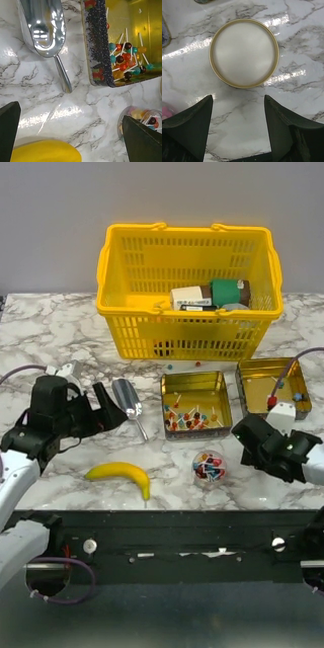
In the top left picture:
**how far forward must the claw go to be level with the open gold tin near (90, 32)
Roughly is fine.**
About 18 centimetres

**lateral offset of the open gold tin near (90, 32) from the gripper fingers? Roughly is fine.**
3 centimetres to the right

